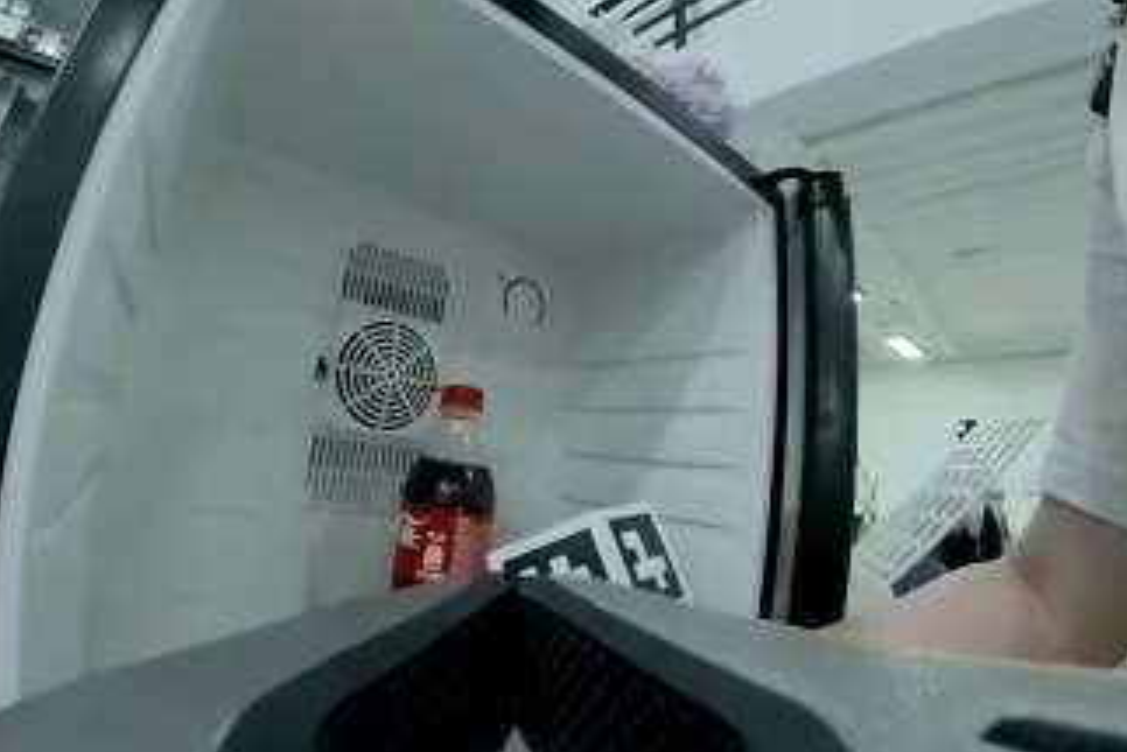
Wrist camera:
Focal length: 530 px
Q: For a two-finger grasp, how wide is the fan grille at pixel (383, 372)? Reply in plain English.
A: Something like 79 mm.
Q: what depth is the fan grille at pixel (383, 372) at
Reply in plain English.
A: About 389 mm.
Q: Say the depth of the white fridge at pixel (208, 309). Reply in plain English.
A: 323 mm.
